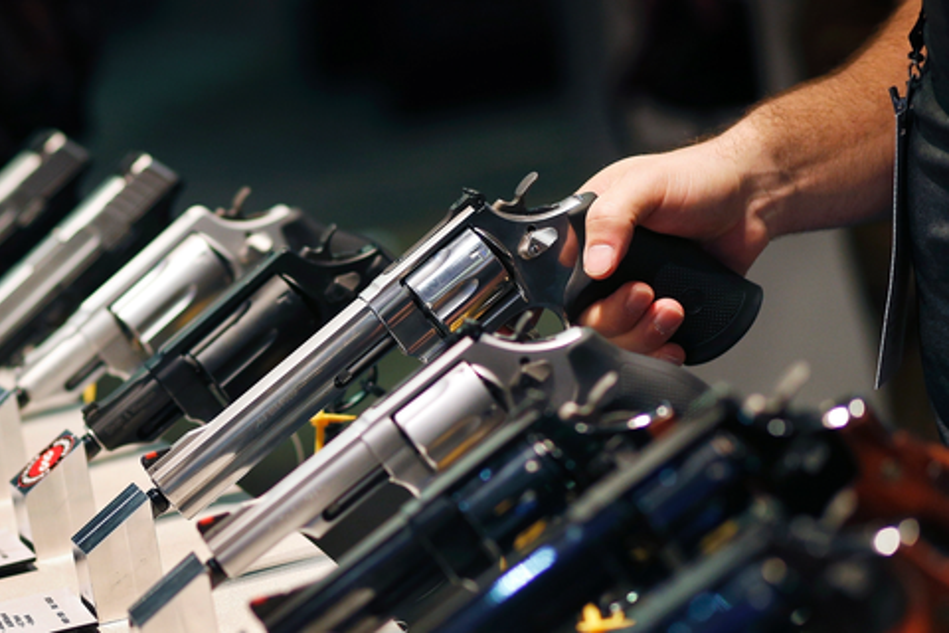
How far away does the black rubber grip at 679,281 sit from the point where this was shot, in mm?

855 millimetres

What's the z-distance of point 119,303 from the camera, in mm?

992 millimetres

Work out how far the revolver at 439,305 is from the camera's viewpoint. Use mm.

813 millimetres

the depth at point 259,287, in mm?

897 millimetres

